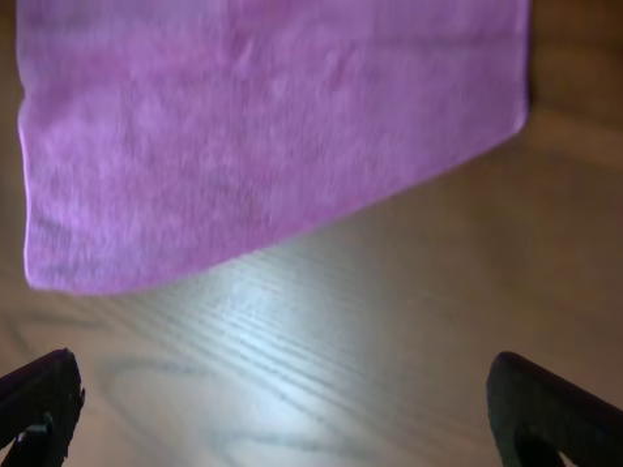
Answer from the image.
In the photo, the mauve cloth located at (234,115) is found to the left of the gripper.
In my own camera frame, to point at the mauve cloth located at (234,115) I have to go up.
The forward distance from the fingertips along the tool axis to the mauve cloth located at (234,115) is 0.167 meters.
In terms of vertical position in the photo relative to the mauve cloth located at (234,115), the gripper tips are further down.
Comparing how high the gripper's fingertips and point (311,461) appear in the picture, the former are higher.
